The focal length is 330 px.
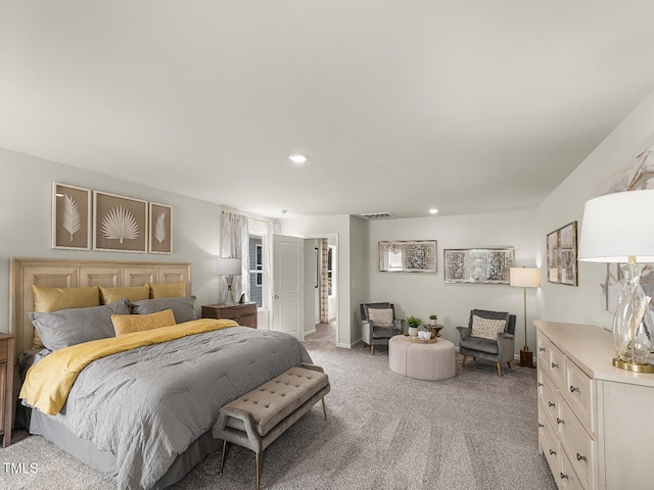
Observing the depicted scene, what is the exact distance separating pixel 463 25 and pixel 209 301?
4.71m

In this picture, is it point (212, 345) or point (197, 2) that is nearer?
point (197, 2)

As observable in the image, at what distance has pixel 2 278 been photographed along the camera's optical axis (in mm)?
2871

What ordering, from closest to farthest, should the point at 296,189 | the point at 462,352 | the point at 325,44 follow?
the point at 325,44 → the point at 296,189 → the point at 462,352

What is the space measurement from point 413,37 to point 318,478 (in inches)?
107

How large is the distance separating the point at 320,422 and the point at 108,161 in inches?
128

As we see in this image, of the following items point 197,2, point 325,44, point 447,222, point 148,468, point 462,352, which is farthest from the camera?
point 447,222

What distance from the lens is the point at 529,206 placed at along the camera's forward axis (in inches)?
206

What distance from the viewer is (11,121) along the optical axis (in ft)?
7.57

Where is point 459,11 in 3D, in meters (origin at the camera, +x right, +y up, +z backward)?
(0.51, 0.90, -1.25)

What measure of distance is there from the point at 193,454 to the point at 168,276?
2.51 meters

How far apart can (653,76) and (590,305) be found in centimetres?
178

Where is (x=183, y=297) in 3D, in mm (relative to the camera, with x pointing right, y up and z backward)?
(-1791, -657, -4074)

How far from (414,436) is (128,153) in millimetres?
3573

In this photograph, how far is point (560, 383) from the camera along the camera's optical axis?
6.41ft

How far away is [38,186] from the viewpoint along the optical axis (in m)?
3.11

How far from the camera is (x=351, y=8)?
1233 millimetres

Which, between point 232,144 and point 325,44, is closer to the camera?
point 325,44

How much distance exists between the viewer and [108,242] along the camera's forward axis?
12.0 ft

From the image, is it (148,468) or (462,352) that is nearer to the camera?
(148,468)

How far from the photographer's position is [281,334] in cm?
361

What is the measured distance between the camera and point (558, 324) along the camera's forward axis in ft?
8.11

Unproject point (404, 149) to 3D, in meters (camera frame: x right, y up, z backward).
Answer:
(0.65, 0.80, -2.73)
